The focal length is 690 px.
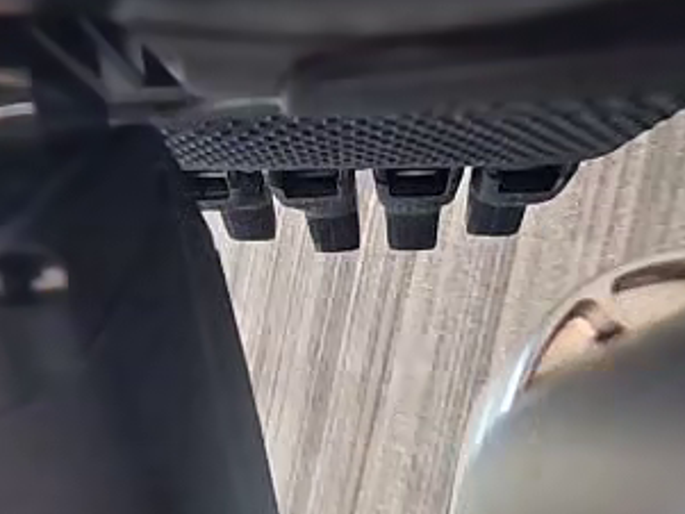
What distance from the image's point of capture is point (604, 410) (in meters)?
0.18

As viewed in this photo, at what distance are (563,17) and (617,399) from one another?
0.484 feet

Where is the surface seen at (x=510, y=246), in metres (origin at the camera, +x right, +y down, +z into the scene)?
(0.166, -0.009, 0.682)

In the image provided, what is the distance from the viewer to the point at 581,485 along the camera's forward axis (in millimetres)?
171

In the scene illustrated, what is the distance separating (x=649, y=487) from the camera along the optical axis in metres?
0.15

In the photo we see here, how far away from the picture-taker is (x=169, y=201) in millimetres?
56

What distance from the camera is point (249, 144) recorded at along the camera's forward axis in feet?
0.25

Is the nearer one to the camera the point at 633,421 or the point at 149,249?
the point at 149,249

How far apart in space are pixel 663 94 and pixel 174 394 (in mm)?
47

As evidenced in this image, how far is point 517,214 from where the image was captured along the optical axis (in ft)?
0.46

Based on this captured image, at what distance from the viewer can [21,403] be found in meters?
0.04

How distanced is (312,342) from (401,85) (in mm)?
734

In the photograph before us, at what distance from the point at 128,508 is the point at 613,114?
0.06 metres

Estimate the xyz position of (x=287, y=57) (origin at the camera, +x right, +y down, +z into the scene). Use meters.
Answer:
(-0.004, -0.015, 0.053)

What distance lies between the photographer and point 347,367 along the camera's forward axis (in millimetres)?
753

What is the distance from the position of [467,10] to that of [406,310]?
68.5 centimetres

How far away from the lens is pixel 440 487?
2.205ft

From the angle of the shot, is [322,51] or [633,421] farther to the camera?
[633,421]

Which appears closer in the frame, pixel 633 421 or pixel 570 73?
pixel 570 73

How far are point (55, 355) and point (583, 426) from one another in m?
0.17

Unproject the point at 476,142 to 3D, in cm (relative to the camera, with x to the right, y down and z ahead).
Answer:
(1.5, -1.3, 8.1)
